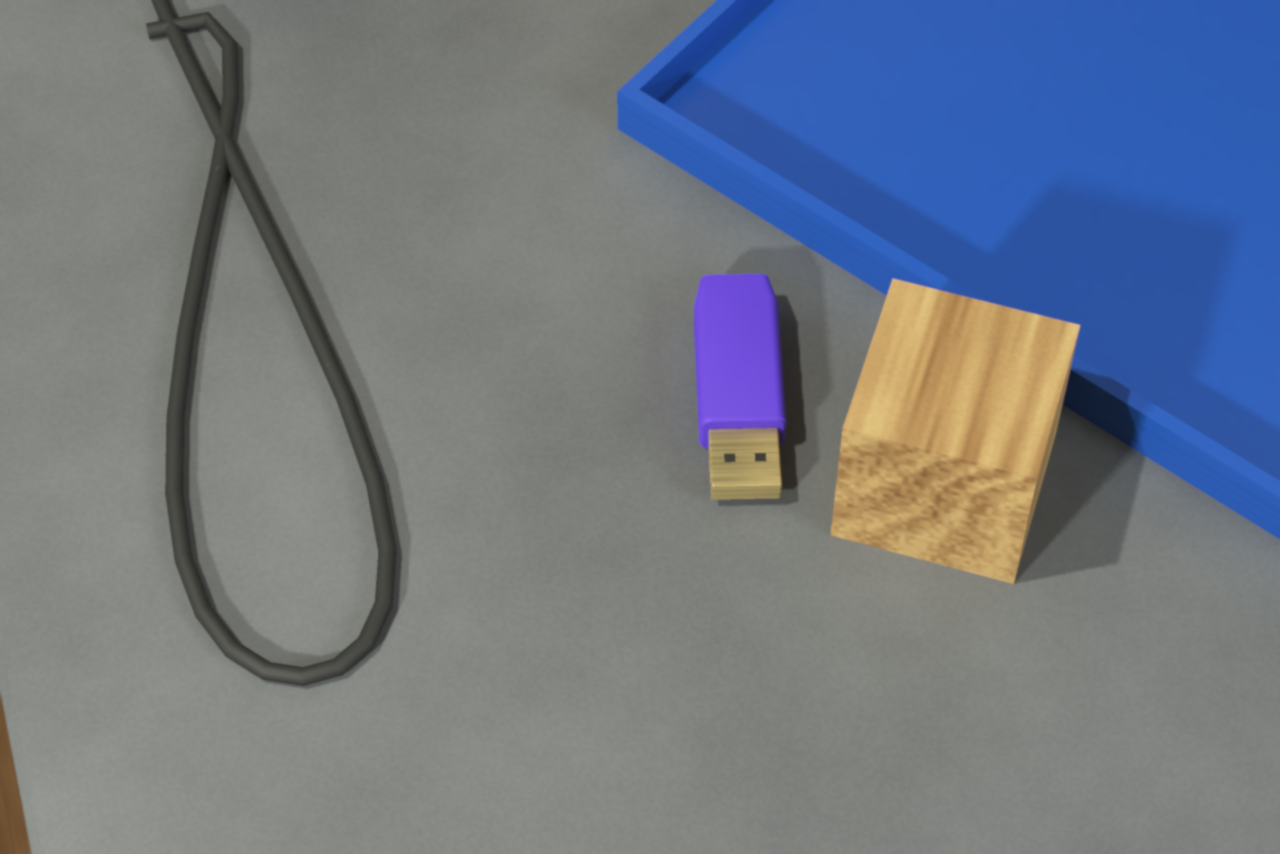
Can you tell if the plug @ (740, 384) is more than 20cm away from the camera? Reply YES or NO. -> YES
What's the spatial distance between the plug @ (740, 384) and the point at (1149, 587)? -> approx 7.8cm
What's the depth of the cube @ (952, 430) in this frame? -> Estimated at 44.5cm.
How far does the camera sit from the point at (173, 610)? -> Close to 46.2cm.
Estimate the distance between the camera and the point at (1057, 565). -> 46.8cm, roughly.
